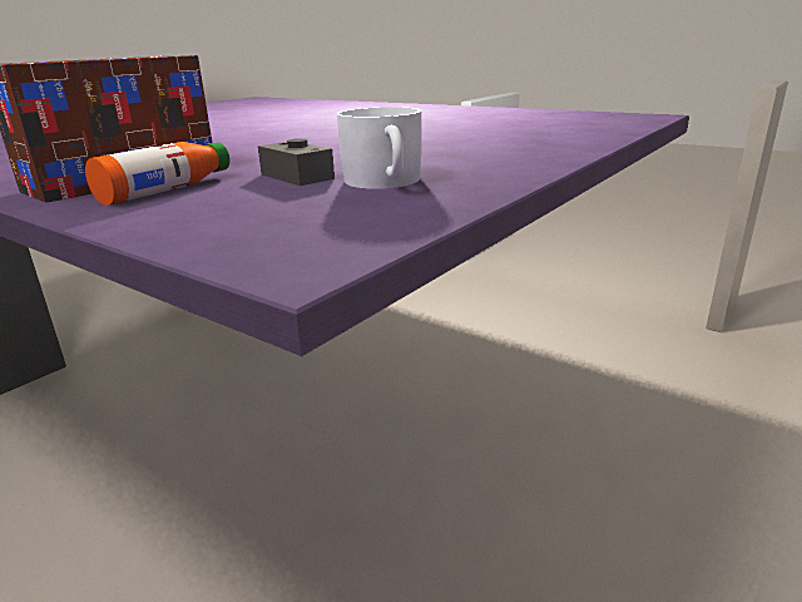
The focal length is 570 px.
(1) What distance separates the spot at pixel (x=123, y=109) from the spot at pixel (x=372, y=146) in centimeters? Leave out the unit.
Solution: 26
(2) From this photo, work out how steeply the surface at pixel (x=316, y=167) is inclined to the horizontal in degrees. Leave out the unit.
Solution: 90
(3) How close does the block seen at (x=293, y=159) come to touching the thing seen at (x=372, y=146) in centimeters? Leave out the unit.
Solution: 1
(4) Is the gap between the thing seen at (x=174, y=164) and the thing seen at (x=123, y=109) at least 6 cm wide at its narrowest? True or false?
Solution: false
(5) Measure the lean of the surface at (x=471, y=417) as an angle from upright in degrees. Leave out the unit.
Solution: 90
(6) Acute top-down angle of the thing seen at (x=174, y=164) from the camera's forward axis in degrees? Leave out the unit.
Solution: 36
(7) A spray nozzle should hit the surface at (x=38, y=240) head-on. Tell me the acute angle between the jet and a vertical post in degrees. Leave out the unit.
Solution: 90
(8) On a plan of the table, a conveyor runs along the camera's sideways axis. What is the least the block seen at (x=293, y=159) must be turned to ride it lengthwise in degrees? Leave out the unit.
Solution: 49
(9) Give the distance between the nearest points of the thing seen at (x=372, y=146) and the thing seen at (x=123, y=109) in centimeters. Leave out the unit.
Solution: 17
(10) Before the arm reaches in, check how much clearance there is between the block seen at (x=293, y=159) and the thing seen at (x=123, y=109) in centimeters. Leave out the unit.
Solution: 8
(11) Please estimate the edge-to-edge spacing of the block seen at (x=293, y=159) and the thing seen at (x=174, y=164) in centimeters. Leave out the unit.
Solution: 3
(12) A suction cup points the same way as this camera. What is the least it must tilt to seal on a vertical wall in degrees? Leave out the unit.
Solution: 25
